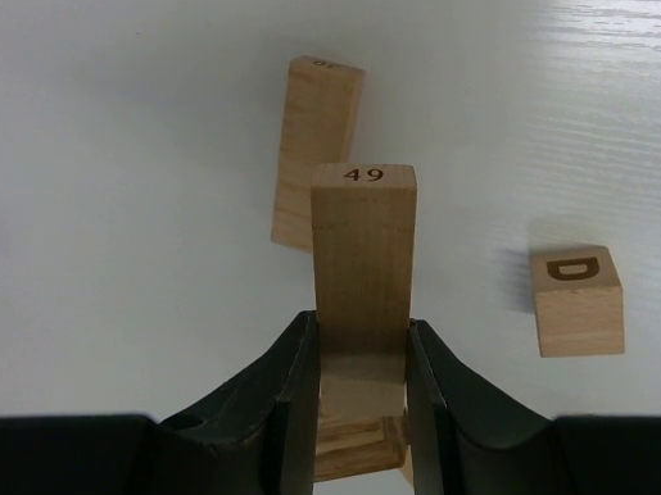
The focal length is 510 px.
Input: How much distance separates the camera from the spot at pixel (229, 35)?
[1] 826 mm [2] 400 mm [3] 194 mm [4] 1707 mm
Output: 3
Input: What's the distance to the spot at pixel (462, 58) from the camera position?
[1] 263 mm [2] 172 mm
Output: 2
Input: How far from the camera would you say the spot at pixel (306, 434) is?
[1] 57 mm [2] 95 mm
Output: 2
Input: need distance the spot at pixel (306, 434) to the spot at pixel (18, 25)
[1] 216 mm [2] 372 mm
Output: 1
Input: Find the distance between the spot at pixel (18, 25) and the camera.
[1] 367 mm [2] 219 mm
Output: 2
